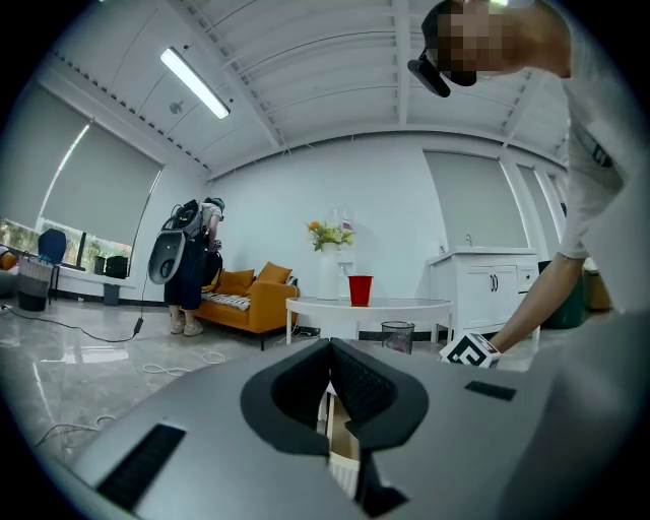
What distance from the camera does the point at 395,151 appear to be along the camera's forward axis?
1747 mm

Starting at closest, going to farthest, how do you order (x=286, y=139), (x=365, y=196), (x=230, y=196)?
(x=365, y=196) → (x=286, y=139) → (x=230, y=196)

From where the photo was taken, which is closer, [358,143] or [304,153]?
[358,143]

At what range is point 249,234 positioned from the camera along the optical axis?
6.845 ft

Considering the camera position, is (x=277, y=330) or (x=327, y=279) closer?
(x=327, y=279)

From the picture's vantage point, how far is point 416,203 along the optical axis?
1554 millimetres

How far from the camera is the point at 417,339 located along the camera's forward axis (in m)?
1.32

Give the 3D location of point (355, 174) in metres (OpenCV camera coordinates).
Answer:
(0.350, -1.147, 1.825)

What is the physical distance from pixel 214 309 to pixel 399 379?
1.53m

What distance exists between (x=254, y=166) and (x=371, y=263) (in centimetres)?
269.4

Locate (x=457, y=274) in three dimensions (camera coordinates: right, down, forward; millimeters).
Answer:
(918, 90, 910)

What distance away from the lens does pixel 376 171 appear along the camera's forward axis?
176.2 cm

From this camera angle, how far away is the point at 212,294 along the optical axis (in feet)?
4.67

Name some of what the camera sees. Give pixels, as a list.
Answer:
- orange sofa (249,296)
- person (193,265)

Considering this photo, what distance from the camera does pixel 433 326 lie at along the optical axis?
49.21 inches

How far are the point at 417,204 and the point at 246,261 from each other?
7.576 feet

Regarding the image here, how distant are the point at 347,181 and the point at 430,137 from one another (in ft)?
4.92

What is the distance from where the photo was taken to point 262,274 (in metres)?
1.72
